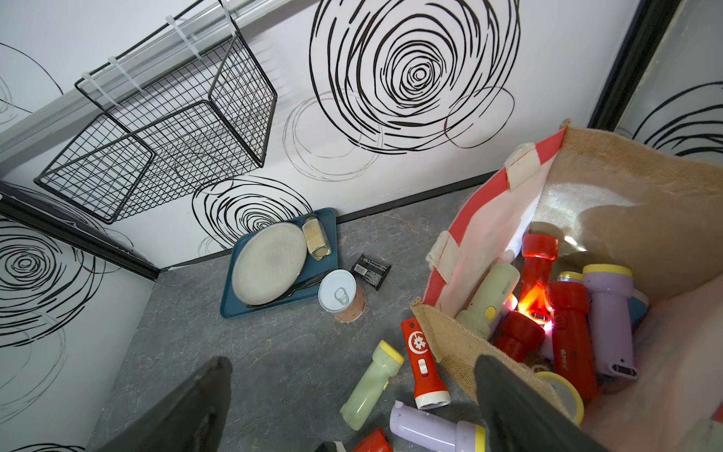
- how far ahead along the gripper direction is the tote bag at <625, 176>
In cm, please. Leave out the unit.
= 18.0
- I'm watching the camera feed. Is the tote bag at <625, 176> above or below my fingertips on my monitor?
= above
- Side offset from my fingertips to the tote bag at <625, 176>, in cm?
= right by 26.3
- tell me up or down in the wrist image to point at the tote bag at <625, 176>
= up
